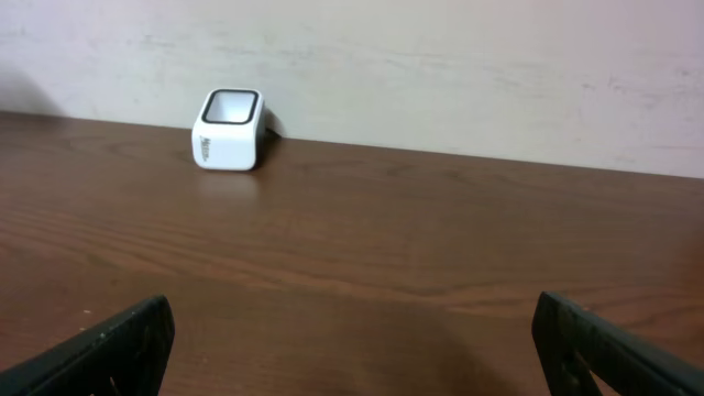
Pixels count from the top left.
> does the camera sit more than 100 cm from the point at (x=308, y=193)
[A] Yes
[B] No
[B] No
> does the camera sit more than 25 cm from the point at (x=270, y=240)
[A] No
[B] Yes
[B] Yes
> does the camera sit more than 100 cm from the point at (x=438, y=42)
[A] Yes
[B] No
[B] No
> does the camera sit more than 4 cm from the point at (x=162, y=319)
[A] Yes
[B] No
[A] Yes
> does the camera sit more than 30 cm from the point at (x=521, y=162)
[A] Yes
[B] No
[A] Yes
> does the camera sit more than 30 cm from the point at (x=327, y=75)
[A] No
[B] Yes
[B] Yes
